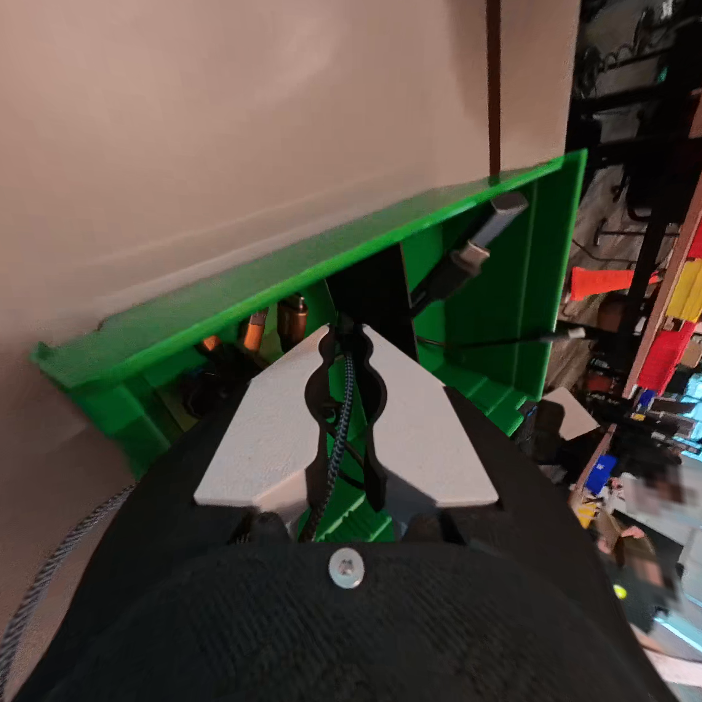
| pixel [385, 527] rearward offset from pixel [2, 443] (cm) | 10 |
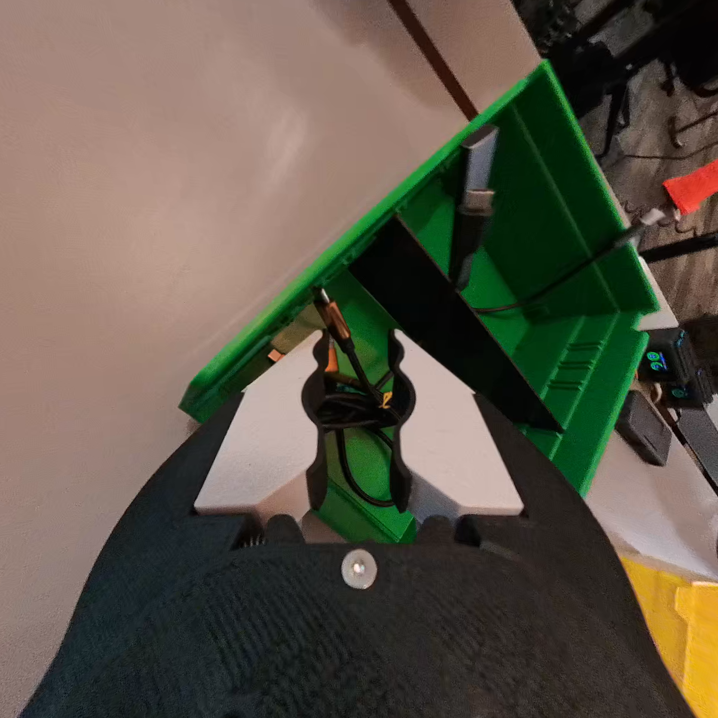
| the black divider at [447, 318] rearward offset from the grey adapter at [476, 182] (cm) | 3 |
